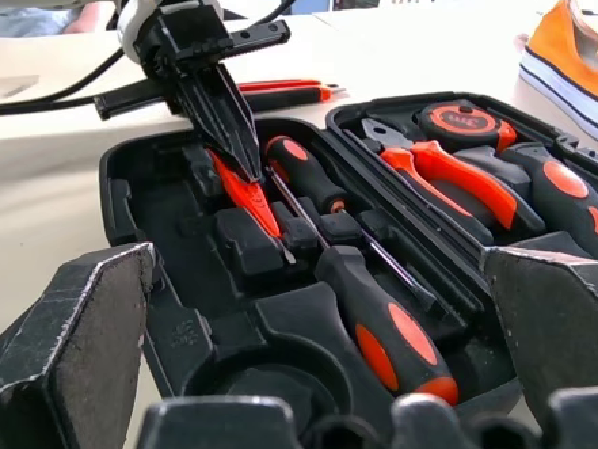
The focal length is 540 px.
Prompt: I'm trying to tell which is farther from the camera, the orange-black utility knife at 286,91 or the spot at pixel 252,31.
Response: the orange-black utility knife at 286,91

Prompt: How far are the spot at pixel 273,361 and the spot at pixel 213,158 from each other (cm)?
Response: roughly 14.6 centimeters

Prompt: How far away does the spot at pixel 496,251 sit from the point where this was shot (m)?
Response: roughly 0.100 meters

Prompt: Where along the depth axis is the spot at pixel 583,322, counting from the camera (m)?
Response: roughly 0.072 meters

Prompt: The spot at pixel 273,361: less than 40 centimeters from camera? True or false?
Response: true

